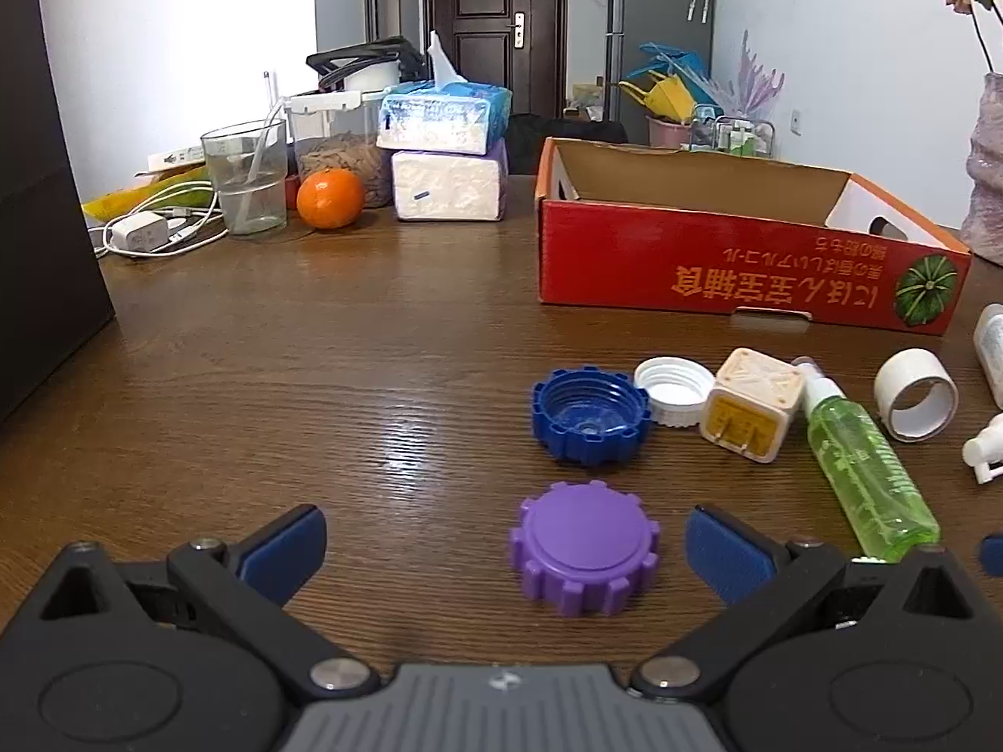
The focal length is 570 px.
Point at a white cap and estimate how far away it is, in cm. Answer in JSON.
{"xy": [818, 386], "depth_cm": 24.5}
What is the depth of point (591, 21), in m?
3.875
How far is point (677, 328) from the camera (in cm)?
34.2
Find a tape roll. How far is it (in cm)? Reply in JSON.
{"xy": [907, 372], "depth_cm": 23.2}
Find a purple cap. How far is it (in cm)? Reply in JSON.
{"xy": [583, 543], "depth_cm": 18.4}
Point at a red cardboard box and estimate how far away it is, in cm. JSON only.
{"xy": [646, 229], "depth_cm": 32.5}
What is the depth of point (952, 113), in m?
0.828
